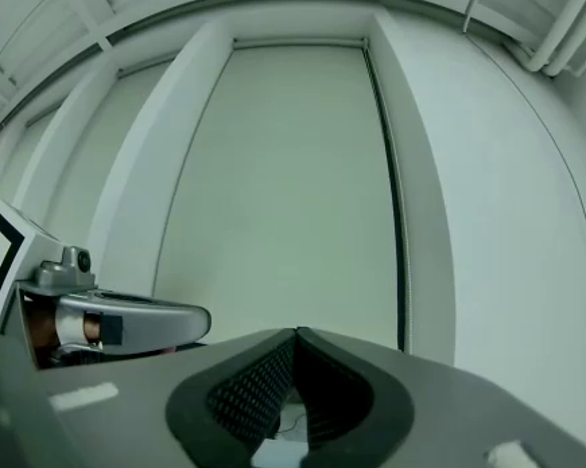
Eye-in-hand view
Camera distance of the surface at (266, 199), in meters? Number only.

0.596

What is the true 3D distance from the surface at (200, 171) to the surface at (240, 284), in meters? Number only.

0.403

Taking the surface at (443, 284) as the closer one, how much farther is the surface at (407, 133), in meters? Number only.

0.170

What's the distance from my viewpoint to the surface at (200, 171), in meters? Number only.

0.639

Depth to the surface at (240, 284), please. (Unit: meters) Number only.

0.522

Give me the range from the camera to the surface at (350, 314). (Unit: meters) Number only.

0.489

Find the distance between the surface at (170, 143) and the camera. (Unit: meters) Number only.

0.540

